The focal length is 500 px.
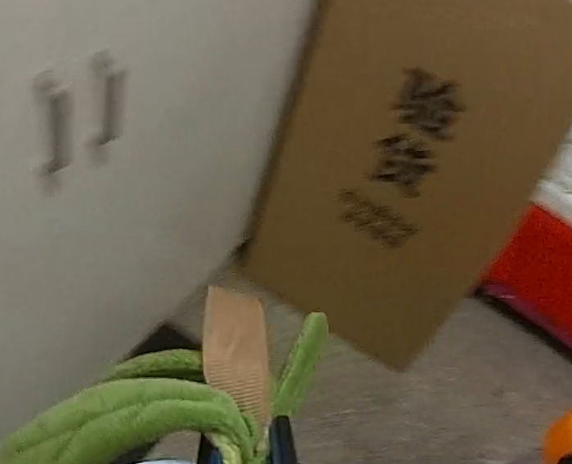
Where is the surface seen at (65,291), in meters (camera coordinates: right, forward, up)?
(-0.261, 0.556, -0.066)

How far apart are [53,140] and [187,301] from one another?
656 millimetres

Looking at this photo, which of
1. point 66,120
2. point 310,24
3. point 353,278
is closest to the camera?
point 66,120

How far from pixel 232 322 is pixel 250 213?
2.966 ft

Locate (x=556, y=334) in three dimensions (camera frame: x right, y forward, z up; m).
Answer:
(0.748, 1.221, -0.253)

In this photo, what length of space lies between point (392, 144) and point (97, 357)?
588 mm

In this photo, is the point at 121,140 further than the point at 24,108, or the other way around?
the point at 121,140

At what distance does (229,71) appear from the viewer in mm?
656

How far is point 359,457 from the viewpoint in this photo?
865 millimetres

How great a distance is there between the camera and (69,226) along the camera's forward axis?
504 mm

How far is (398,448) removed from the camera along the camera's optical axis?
2.958 feet

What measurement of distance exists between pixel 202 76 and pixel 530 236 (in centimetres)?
90.1

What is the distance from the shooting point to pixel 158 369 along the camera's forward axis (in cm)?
13.9

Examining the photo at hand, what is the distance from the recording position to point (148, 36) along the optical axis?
466 millimetres

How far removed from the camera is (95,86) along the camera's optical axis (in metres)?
0.43

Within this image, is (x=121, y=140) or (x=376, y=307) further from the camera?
(x=376, y=307)

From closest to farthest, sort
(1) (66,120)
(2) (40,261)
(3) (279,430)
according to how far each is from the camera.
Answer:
(3) (279,430) < (1) (66,120) < (2) (40,261)

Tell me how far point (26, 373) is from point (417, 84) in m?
0.70

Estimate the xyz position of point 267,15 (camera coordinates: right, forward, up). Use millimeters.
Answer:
(-20, 661, 305)

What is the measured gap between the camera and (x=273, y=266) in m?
1.08

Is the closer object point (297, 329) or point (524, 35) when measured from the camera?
point (524, 35)

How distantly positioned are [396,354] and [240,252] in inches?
16.45

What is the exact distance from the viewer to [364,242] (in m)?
0.94
